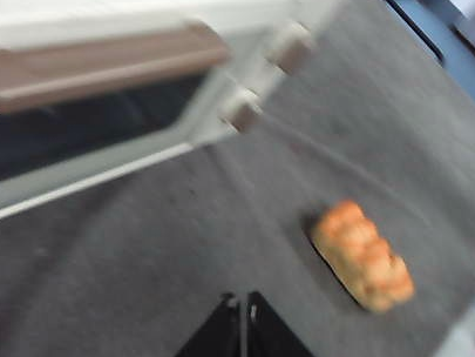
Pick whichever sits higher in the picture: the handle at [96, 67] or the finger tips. In the picture, the handle at [96, 67] appears higher than the finger tips.
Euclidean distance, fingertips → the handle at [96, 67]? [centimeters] The gap is 15.0cm.
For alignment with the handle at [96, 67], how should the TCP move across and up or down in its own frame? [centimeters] Move 6.5cm left and 3.6cm up.
